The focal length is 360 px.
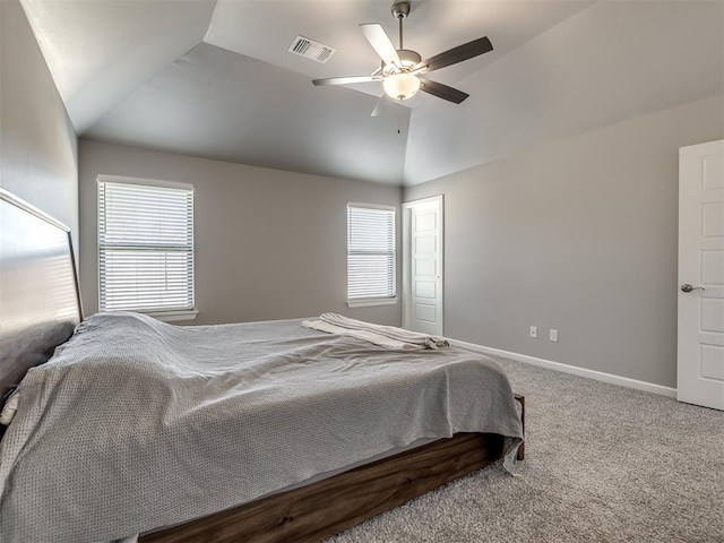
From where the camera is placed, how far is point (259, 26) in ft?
8.98

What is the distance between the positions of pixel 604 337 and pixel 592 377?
1.37 feet

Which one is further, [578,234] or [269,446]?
[578,234]

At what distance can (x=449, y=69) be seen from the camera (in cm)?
336

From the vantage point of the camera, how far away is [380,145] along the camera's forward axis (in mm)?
4676

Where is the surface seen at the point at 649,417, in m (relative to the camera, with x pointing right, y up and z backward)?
(2.11, -1.07, -2.61)

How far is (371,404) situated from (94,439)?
3.09 ft

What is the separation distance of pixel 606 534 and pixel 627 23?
3.20m

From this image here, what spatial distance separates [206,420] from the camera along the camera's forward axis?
3.88ft

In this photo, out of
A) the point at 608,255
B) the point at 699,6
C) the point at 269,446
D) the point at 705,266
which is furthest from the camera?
the point at 608,255

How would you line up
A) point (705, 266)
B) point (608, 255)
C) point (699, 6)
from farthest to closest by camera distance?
point (608, 255), point (705, 266), point (699, 6)

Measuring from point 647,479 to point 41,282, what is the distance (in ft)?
10.4

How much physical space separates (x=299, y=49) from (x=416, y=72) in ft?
4.02

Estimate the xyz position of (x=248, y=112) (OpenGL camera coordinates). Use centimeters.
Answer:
(-118, 165, -370)

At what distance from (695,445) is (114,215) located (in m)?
5.15

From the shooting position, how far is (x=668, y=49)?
2.62 metres

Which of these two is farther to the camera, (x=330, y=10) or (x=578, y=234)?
(x=578, y=234)

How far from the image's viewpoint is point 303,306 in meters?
4.83

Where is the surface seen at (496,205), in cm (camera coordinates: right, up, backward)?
(167, 82, -444)

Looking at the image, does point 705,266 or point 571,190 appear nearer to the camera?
point 705,266

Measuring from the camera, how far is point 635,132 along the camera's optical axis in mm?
3213

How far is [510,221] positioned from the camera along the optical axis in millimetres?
4277

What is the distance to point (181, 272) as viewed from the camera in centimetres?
405
